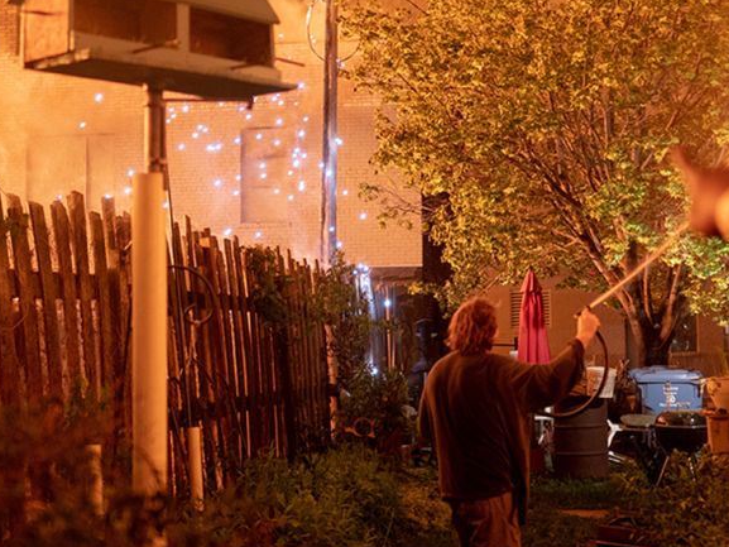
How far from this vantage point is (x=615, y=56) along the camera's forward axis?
1702cm

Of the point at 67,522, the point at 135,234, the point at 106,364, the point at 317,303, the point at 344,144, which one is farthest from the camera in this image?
the point at 344,144

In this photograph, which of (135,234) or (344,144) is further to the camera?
(344,144)

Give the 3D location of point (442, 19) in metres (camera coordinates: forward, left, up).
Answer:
(18.82, -1.23, 3.93)

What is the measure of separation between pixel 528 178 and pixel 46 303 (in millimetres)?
13112

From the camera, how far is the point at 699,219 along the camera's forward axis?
6.80 ft

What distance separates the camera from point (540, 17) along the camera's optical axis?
57.6 feet

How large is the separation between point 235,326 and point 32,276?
3426 mm

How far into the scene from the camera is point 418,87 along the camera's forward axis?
1912cm

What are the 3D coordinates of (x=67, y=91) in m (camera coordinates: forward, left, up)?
(29.25, 6.87, 4.27)

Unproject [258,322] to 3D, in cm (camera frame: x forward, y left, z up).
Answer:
(979, 82, -39)

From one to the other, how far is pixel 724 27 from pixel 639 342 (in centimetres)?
485

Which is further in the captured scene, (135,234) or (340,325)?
(340,325)

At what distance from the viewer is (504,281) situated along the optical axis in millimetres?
19583

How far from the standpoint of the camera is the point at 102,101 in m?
28.7

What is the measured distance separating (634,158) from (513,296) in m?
7.39

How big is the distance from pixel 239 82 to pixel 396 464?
6773 millimetres

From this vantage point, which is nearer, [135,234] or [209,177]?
[135,234]

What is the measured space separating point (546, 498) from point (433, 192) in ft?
26.0

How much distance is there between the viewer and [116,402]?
6174 mm

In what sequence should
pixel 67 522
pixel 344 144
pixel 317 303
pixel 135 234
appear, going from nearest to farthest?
pixel 67 522 → pixel 135 234 → pixel 317 303 → pixel 344 144

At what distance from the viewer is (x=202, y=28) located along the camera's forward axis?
16.6ft

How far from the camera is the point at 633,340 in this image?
20428 millimetres
